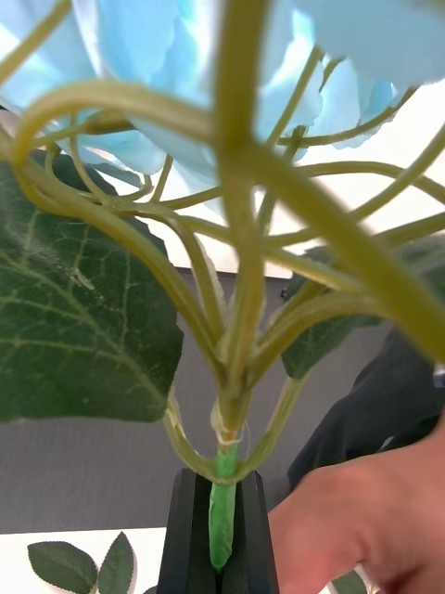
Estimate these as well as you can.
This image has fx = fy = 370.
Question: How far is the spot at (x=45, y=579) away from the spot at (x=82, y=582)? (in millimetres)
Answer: I get 32 millimetres.

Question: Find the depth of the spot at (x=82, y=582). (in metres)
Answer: The spot at (x=82, y=582) sits about 0.332 metres away.

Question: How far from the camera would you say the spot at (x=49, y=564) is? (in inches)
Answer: That's 13.2 inches.

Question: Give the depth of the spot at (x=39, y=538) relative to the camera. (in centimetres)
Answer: That's 35.5 centimetres.

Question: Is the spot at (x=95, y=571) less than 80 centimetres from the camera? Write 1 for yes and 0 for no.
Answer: 1

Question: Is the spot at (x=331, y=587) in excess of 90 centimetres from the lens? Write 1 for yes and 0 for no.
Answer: 0

